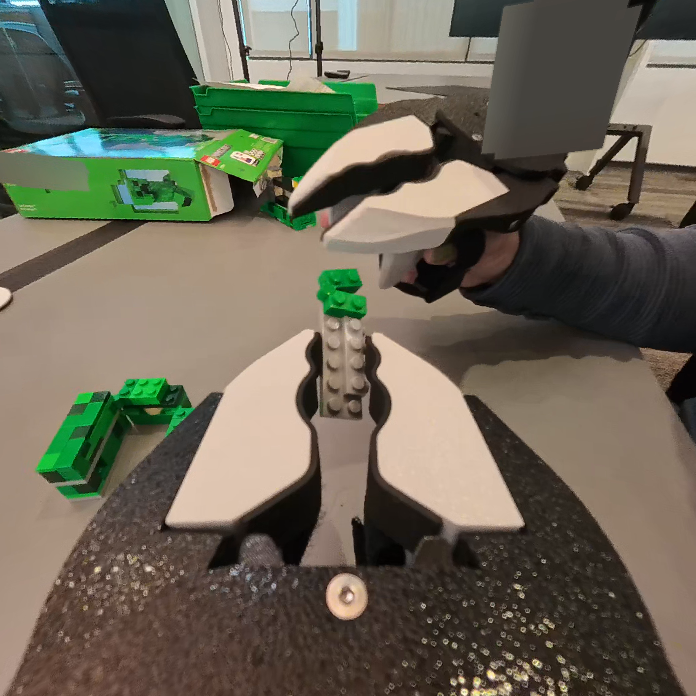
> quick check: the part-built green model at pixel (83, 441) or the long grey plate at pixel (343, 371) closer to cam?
the long grey plate
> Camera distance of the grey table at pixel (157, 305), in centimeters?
31.6cm
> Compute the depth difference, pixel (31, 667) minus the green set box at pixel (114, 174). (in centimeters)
-38.7cm
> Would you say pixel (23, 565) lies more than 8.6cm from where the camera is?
yes
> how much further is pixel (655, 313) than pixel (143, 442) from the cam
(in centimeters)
5.6cm
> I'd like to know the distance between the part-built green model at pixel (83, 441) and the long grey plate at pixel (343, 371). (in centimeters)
14.3cm
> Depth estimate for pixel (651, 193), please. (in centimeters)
285.1cm
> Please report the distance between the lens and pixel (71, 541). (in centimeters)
16.0cm
